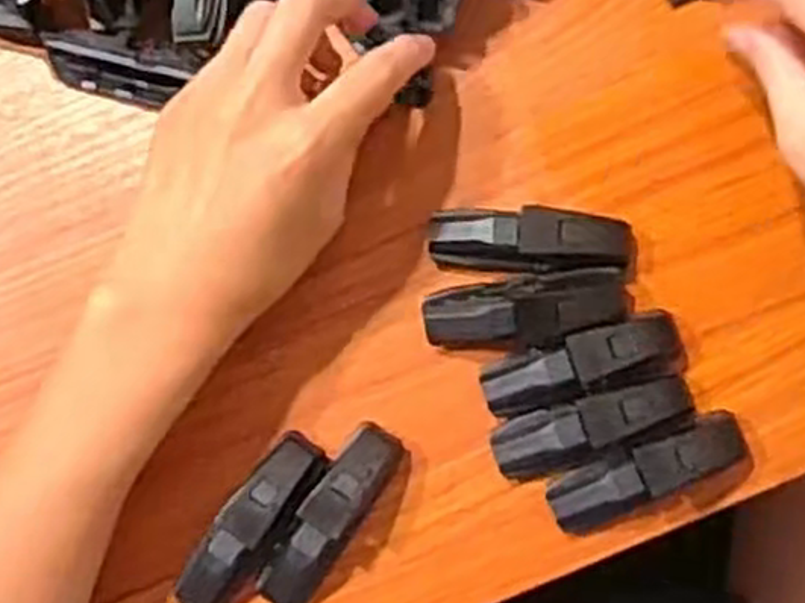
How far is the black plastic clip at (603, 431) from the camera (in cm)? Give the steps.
Endpoints: (494, 459), (691, 393)
True size ≈ 7.4 cm
Size in the image = sqrt((691 - 494)^2 + (459 - 393)^2) = 208 px
Focal length ≈ 1100 px
Depth = focal length * true size / size in the image = 1100 * 7.4 / 208 = 39.1 cm
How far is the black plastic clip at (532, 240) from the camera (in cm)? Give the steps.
Endpoints: (426, 239), (635, 239)
True size ≈ 7.6 cm
Size in the image = 635 - 426 = 209 px
Depth = focal length * true size / size in the image = 1100 * 7.6 / 209 = 40.0 cm
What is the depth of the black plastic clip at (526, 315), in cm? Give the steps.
Endpoints: (422, 324), (631, 297)
True size ≈ 7.6 cm
Size in the image = sqrt((631 - 422)^2 + (324 - 297)^2) = 211 px
Depth = focal length * true size / size in the image = 1100 * 7.6 / 211 = 39.6 cm
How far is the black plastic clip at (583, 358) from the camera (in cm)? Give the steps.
Endpoints: (483, 395), (680, 336)
True size ≈ 7.4 cm
Size in the image = sqrt((680 - 483)^2 + (395 - 336)^2) = 206 px
Depth = focal length * true size / size in the image = 1100 * 7.4 / 206 = 39.5 cm
